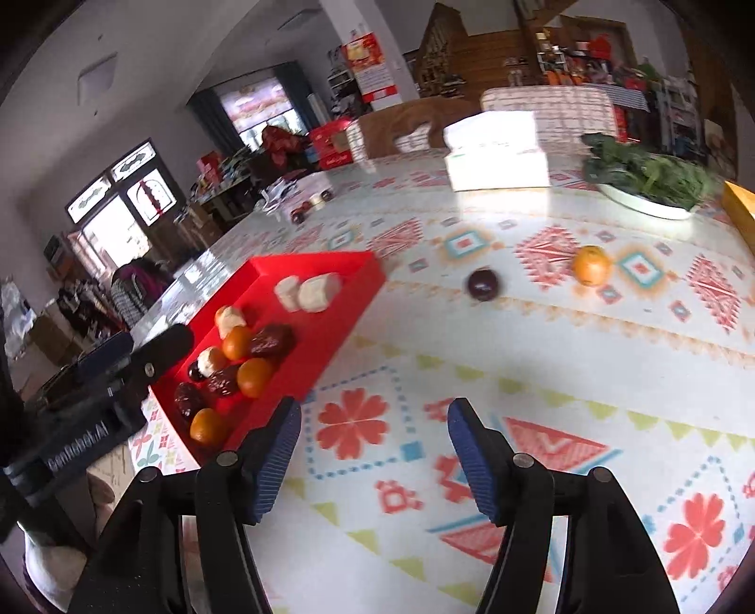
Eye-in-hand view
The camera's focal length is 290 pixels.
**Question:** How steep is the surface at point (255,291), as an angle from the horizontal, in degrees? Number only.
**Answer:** 2

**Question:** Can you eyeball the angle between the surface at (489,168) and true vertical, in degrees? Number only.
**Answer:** 4

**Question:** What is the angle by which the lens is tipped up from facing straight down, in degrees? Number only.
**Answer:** 52

